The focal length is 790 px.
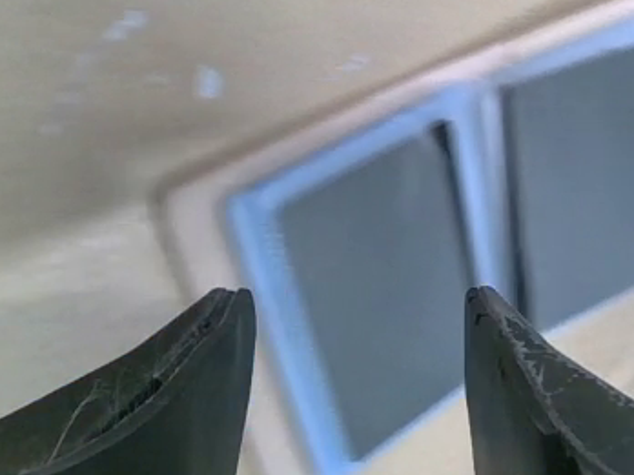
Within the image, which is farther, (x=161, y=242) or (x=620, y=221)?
(x=620, y=221)

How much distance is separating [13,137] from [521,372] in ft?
0.35

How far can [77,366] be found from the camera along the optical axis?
7.12 inches

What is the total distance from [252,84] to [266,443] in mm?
98

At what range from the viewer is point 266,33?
173 mm

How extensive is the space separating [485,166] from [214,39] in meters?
0.08

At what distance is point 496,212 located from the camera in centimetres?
21.5

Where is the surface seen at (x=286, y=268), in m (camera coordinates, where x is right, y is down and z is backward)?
(-0.007, 0.007, -0.191)

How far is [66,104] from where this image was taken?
0.519ft

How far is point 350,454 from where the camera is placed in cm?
22.0

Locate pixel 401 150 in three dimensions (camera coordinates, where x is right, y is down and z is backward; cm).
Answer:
(2.1, -2.2, -19.4)

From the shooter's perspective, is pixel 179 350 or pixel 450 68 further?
pixel 450 68

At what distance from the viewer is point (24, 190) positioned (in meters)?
0.16

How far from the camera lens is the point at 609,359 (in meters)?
0.29

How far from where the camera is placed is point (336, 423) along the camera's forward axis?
0.703 ft

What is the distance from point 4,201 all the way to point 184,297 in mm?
47

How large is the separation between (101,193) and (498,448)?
10.2cm

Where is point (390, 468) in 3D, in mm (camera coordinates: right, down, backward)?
(24, 71, -248)

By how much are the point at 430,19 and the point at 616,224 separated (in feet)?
0.31

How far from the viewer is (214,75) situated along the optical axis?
0.17m

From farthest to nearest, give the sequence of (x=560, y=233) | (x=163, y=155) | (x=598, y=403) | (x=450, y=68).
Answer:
(x=560, y=233)
(x=450, y=68)
(x=163, y=155)
(x=598, y=403)

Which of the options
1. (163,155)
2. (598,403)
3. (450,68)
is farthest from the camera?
(450,68)

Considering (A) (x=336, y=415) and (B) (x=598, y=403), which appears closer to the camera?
(B) (x=598, y=403)
